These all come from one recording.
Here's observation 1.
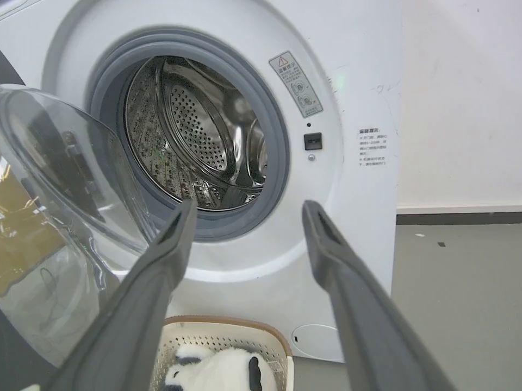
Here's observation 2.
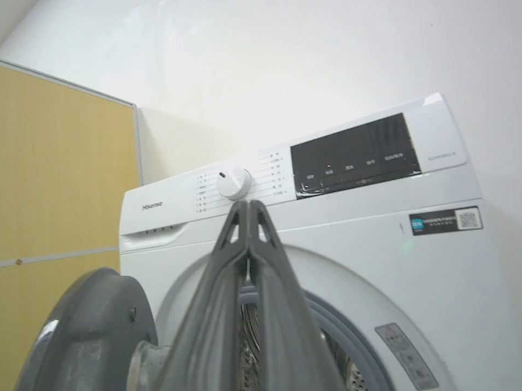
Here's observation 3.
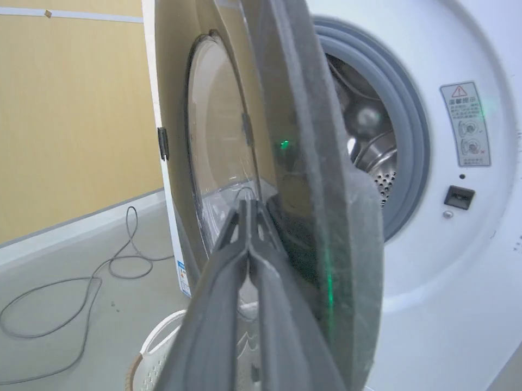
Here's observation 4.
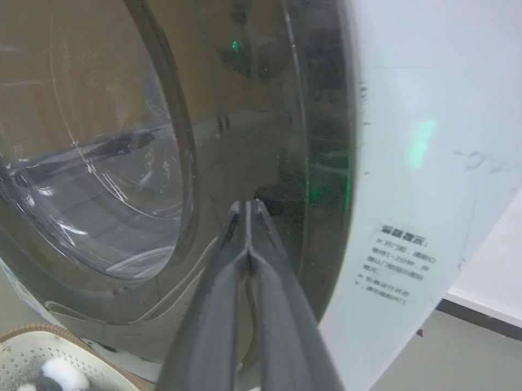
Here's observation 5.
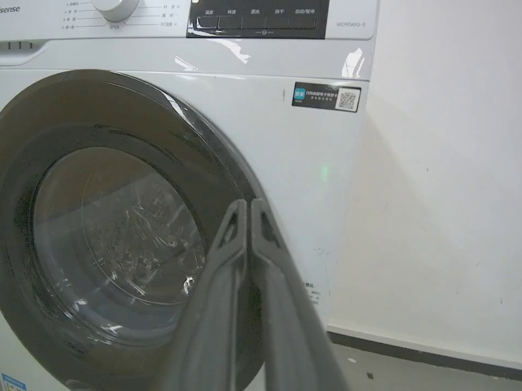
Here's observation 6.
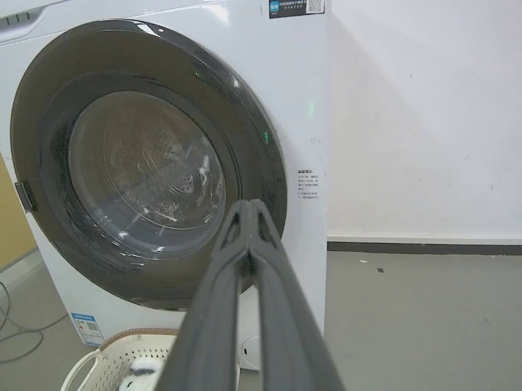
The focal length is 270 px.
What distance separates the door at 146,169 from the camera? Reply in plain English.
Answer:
Looks like 48.9 cm.
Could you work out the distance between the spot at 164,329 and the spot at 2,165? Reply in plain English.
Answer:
approx 93.7 cm
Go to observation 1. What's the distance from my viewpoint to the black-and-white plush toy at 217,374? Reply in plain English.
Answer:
Roughly 44.7 cm from the viewpoint.
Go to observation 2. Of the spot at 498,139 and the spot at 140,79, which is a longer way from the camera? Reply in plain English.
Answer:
The more distant is the spot at 140,79.
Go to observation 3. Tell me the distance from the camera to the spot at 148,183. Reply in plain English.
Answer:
About 119.4 cm.
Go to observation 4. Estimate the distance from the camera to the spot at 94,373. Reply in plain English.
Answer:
35.8 cm from the camera.
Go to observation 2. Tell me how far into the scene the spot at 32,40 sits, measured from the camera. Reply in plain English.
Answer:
Depth: 187.8 cm.
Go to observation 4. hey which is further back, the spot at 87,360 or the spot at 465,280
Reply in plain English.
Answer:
The spot at 465,280 is farther.
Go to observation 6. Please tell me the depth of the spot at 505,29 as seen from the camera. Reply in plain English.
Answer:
It's about 68.3 cm away.
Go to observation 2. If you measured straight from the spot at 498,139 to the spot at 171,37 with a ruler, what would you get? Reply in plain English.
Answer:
They're about 127.6 cm apart.
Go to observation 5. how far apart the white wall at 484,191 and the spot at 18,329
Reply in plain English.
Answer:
Estimated: 107.5 cm.
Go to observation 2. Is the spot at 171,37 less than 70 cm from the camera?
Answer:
no
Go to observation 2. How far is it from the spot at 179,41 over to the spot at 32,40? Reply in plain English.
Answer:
About 165.0 cm, straight-line.
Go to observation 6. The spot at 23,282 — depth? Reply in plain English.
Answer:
The spot at 23,282 sits about 97.6 cm away.
